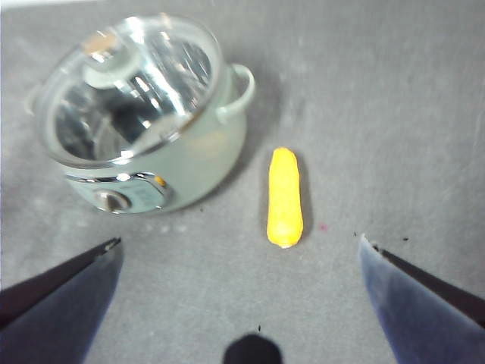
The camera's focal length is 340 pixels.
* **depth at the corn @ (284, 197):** 0.397 meters.
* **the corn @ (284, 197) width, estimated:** 0.039 meters.
